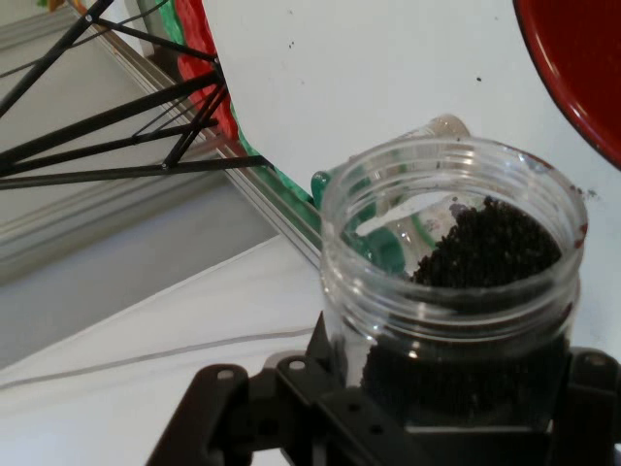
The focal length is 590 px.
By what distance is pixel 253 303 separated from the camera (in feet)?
2.971

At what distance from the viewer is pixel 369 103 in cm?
48.4

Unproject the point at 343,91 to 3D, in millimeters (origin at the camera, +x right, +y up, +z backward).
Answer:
(29, 126, -518)

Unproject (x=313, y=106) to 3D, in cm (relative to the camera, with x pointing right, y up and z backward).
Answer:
(0.4, 12.9, -59.0)

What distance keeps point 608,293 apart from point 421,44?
0.626 ft

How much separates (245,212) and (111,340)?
34.4 cm

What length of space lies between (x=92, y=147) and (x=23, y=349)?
1.193 ft

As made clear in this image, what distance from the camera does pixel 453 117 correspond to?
385 millimetres

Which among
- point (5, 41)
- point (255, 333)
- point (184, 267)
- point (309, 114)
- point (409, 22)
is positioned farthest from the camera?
point (5, 41)

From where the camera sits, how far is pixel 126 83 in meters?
1.875

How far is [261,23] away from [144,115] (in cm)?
103.1

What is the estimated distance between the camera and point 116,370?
855 mm

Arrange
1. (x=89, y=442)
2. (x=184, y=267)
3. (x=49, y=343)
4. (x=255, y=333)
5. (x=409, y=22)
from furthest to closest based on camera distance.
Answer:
(x=184, y=267)
(x=49, y=343)
(x=255, y=333)
(x=89, y=442)
(x=409, y=22)

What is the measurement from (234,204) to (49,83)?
47.40 inches

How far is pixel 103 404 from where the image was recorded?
81.0 centimetres

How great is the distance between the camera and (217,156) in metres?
1.203

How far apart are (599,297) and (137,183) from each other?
0.979 meters

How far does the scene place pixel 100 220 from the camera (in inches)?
44.69

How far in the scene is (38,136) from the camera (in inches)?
65.69

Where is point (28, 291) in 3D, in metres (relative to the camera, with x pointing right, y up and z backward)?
(-0.491, -0.101, -1.032)

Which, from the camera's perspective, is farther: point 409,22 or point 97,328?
point 97,328

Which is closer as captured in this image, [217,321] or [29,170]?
[217,321]

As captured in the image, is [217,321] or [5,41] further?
[5,41]
